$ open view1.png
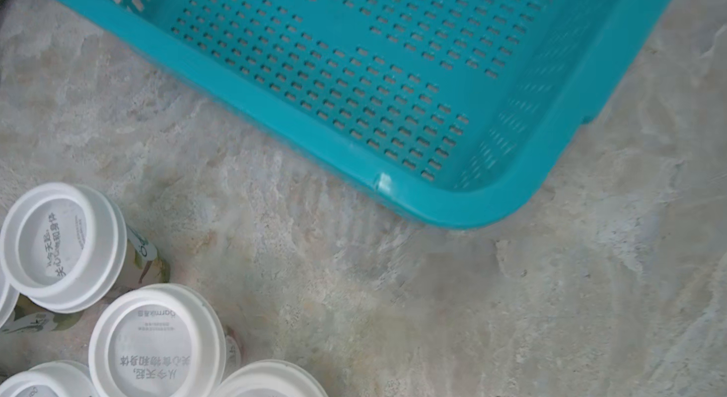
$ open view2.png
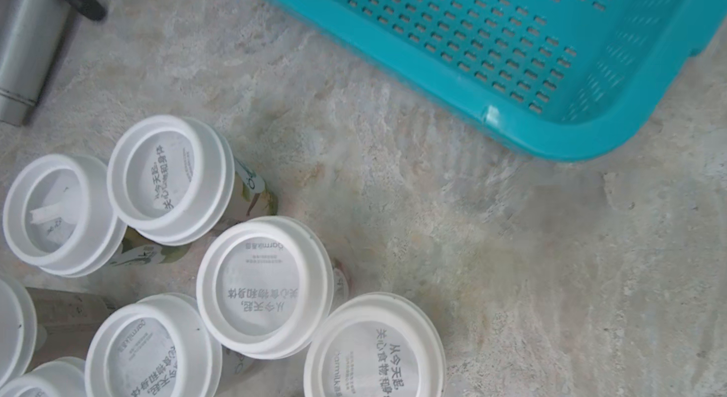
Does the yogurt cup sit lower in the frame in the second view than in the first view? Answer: no
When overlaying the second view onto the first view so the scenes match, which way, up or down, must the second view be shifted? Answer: down
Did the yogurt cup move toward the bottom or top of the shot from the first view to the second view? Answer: top
